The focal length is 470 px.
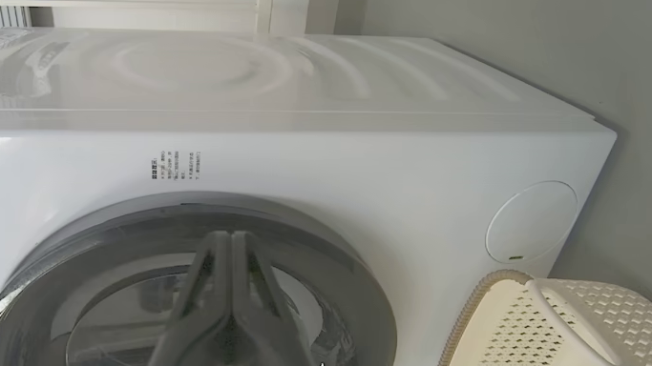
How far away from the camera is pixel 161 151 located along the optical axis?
0.394 metres

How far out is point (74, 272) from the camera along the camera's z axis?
0.395 m

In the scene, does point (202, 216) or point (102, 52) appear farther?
point (102, 52)

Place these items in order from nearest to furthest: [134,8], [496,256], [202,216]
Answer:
[202,216], [496,256], [134,8]

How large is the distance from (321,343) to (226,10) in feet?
2.817

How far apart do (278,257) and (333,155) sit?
109 millimetres

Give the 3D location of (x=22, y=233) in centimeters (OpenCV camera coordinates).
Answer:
(-28.7, 5.0, 39.4)

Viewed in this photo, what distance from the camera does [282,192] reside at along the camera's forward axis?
0.451 metres

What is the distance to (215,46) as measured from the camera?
636mm

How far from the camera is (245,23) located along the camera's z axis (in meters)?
1.138

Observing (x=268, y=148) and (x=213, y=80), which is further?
(x=213, y=80)

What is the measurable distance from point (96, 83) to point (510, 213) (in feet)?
1.507

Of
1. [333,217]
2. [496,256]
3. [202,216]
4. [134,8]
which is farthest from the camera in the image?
[134,8]

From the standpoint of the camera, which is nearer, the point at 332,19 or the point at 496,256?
the point at 496,256

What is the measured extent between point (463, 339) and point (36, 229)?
1.602 ft

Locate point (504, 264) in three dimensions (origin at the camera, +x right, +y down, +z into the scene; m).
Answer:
(0.193, 0.091, 0.584)

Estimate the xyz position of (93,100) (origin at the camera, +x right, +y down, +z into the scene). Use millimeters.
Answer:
(-225, -81, 415)

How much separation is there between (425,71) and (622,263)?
30.2cm

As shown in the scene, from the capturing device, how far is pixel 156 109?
1.380 ft

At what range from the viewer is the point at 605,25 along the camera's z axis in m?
0.564

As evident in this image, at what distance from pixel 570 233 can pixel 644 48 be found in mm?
212

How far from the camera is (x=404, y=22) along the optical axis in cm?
96.4

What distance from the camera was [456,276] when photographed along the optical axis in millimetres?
575
